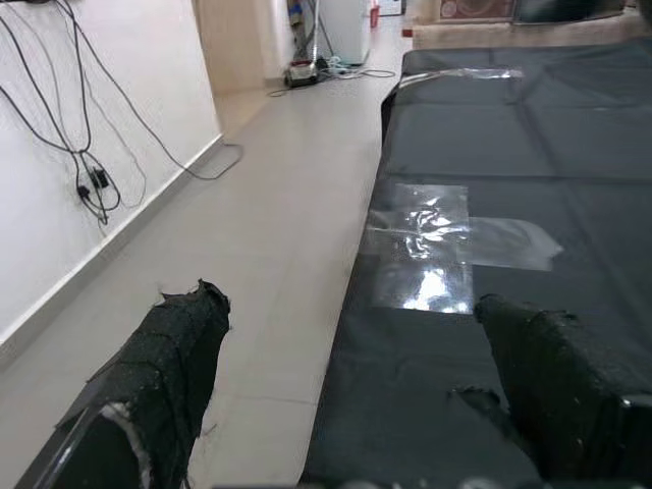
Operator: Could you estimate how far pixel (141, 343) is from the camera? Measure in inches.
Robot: 2.9 inches
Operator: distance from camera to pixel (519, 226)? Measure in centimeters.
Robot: 31.5 centimeters
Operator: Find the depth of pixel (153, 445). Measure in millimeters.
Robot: 65 millimeters
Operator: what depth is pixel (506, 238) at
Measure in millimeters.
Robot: 304 millimeters
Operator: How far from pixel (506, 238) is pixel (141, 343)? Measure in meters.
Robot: 0.284 meters
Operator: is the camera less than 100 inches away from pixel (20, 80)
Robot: yes
